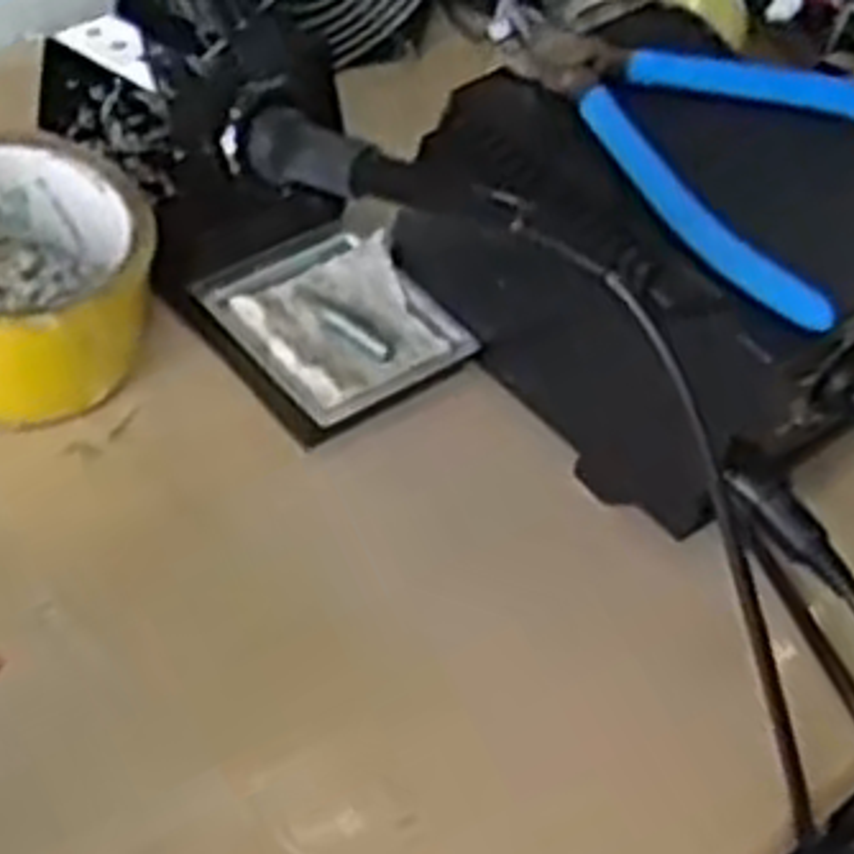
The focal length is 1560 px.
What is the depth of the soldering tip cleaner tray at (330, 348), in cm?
51.5
